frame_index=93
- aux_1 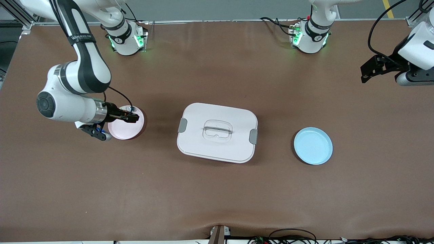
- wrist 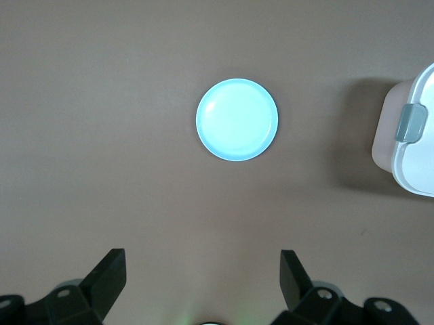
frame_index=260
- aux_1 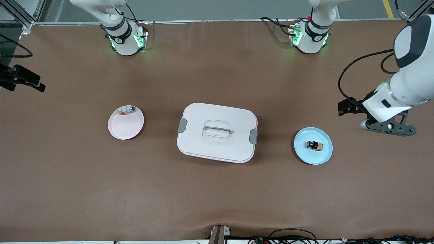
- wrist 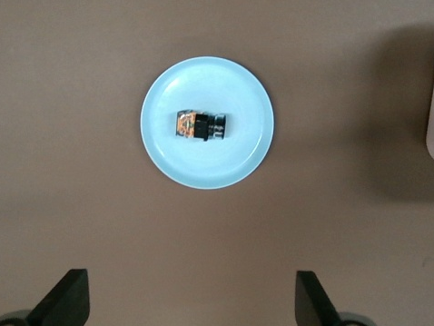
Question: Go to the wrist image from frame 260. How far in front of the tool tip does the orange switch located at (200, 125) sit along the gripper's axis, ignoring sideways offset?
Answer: 0.317 m

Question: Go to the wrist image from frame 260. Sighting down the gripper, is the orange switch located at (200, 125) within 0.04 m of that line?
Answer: No

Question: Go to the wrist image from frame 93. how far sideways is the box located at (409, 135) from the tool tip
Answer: 0.333 m to the right

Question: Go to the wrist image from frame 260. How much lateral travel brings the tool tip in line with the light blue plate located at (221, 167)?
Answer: 0.019 m to the right

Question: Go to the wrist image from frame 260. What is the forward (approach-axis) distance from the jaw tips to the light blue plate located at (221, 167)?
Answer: 0.356 m

